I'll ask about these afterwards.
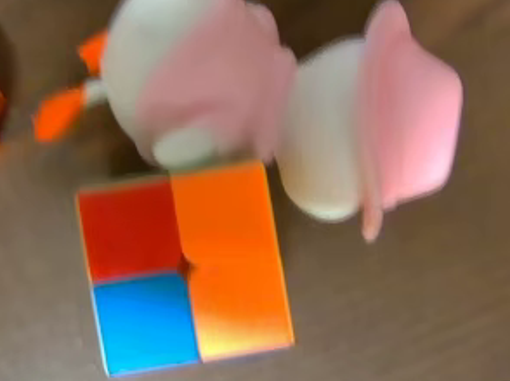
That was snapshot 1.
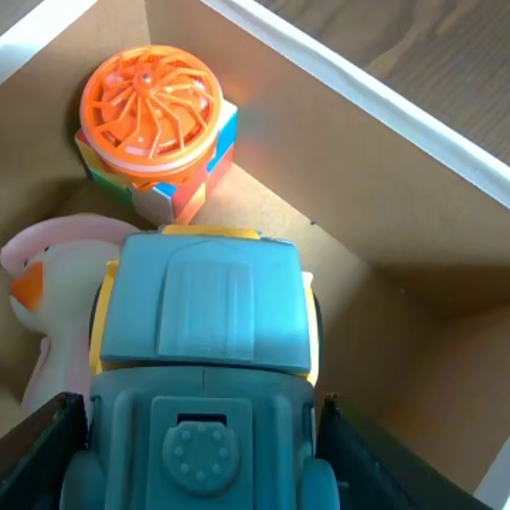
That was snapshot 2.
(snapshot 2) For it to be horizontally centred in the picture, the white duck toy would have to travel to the right.
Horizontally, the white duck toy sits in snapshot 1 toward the right.
